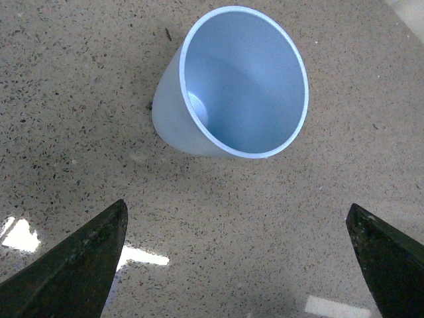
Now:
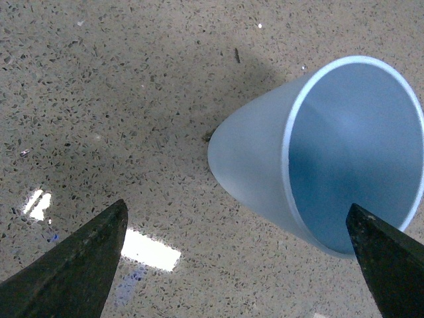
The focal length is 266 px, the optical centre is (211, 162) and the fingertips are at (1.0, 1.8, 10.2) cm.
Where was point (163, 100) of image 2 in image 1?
[106, 77]
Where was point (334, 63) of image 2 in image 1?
[206, 15]
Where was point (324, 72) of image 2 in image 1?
[199, 25]
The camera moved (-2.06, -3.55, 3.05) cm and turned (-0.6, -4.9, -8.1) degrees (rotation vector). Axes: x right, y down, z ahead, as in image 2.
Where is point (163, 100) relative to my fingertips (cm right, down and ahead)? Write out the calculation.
Same point in image 1: (106, 77)
Lens distortion: small
Corrected for the turn = (106, 77) rotated by (0.6, 4.9, 8.1) degrees = (144, 64)
Shift in y = 64 − 100 = -36 px
Pixels from centre = 64 − 162 = -98 px
Depth = (focal length × move down − pixels from centre × move ahead) / shift = (266 × (-3.55) − (-98) × 3.05) / (-36) = (-944.3 − (-298.9)) / (-36) = -645.4 / (-36) = 17.9 cm
Right of the camera = (x − centre x) × depth / focal length = (163 − 211) × 17.9 / 266 = -3.2 cm
Down from the camera = (y − centre y) × depth / focal length = (100 − 162) × 17.9 / 266 = -4.2 cm
Offset = (right, down, depth) − fingertips = (-3.2, -4.2, 17.9) − (1.0, 1.8, 10.2) = (-4.2, -6.0, 7.7) cm
Would closing now pinch that exact spot? no
